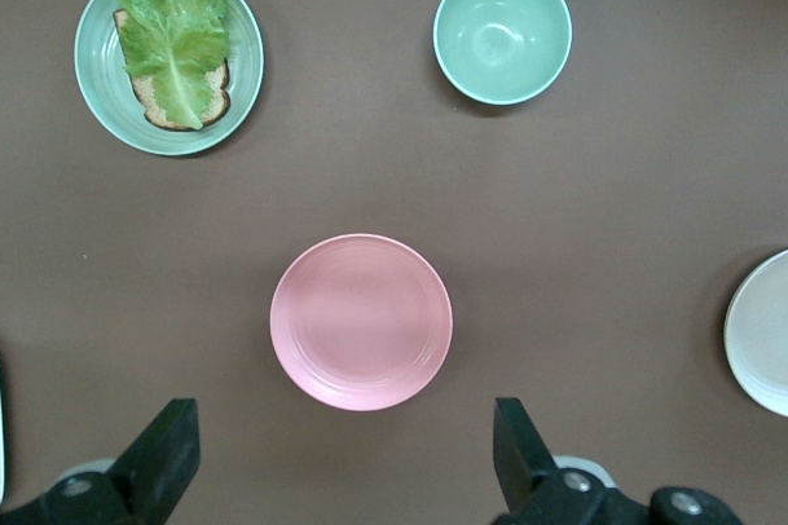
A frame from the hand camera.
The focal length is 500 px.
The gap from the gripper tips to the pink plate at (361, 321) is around 40.0 cm.
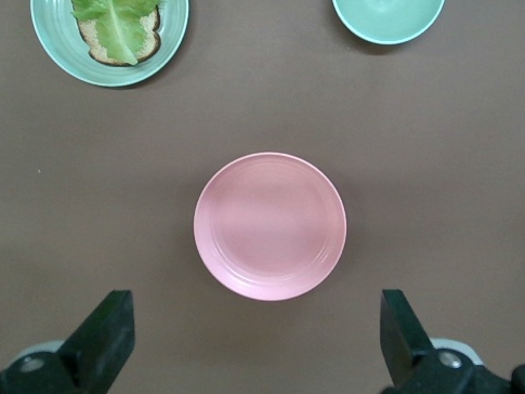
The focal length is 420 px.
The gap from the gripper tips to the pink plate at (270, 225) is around 40.0 cm.
